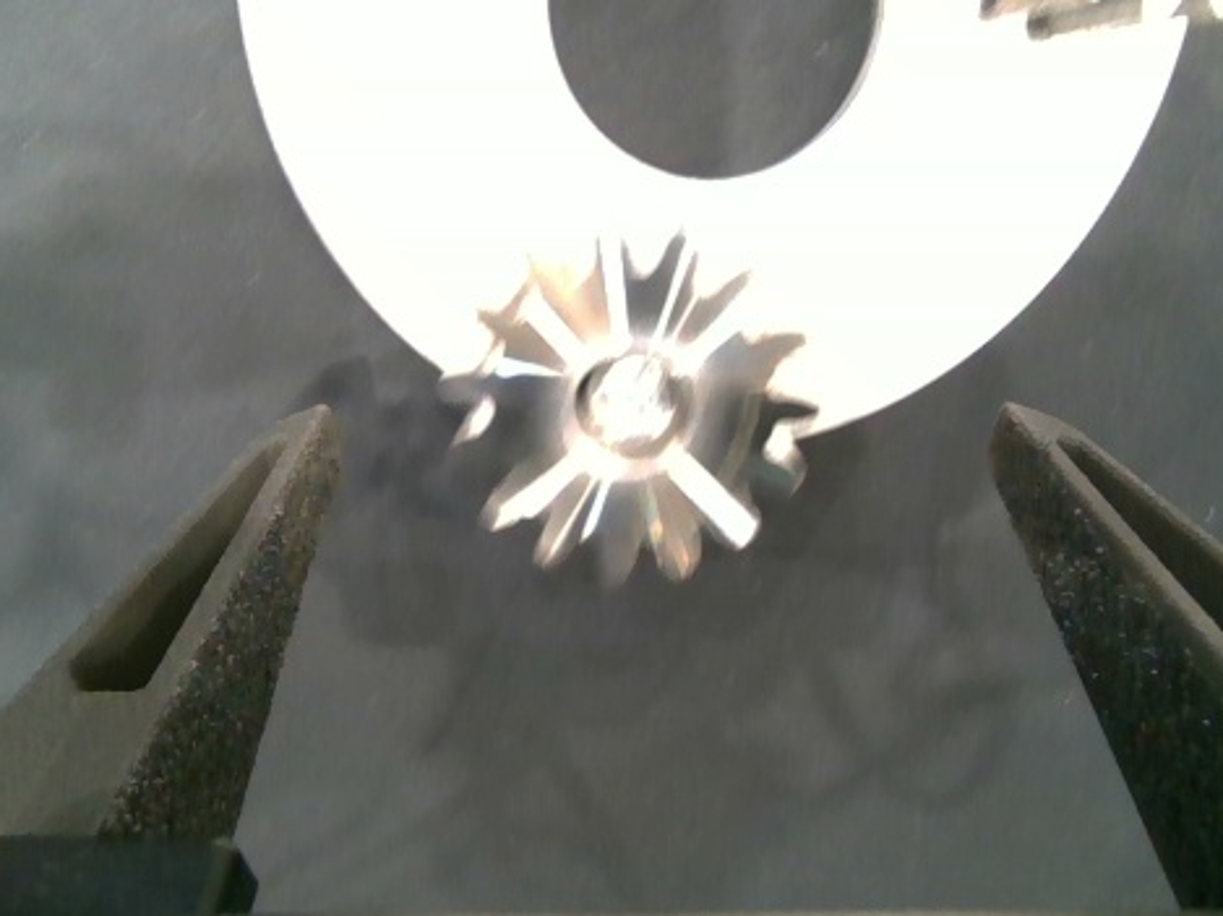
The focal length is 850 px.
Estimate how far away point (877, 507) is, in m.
0.160
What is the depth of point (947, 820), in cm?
18.8
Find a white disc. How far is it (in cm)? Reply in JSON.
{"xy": [906, 230], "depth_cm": 13.2}
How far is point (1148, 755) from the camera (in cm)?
8.9
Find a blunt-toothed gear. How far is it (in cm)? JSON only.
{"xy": [621, 374], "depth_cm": 11.0}
